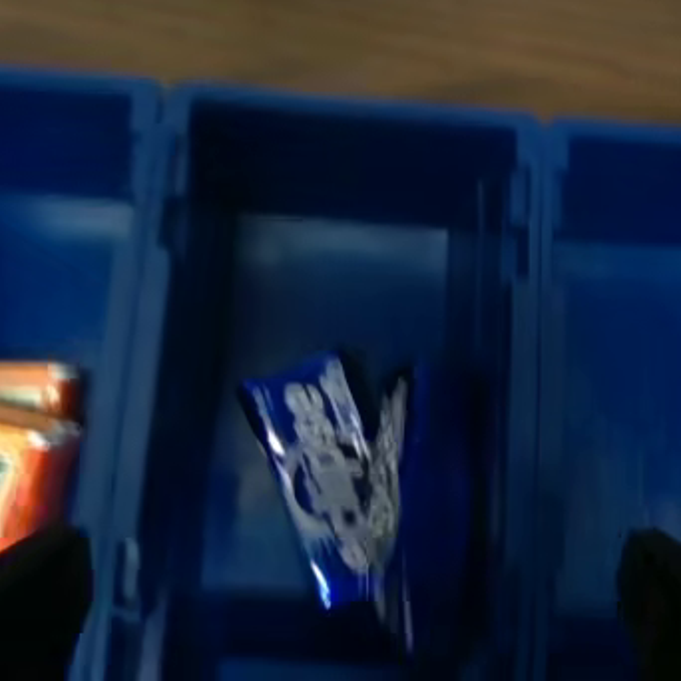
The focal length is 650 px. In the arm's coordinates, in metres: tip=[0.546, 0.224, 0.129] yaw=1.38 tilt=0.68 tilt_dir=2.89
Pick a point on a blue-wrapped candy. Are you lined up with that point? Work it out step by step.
Blue-wrapped candy: pixel (333, 470)
Going straight down, the gripper lands at: (347, 486)
Offset right in the image ~ -0.005 m
Offset up in the image ~ 0.005 m
Image right, in the arm's axes = (cos(yaw), sin(yaw)) = (cos(1.38), sin(1.38)) = (0.190, 0.982)
Image up, in the arm's axes = (-sin(yaw), cos(yaw)) = (-0.982, 0.190)
Move = offset right * image right + offset up * image up = -0.005 * (0.190, 0.982) + 0.005 * (-0.982, 0.190) = (-0.006, -0.004) m
Target = tip + move = (0.546, 0.224) + (-0.006, -0.004) = (0.540, 0.220) m
Length of the move = sqrt((-0.006)**2 + (-0.004)**2) = 0.007 m
Lined up (within 0.02 m)? 0.007 < 0.02, so yes
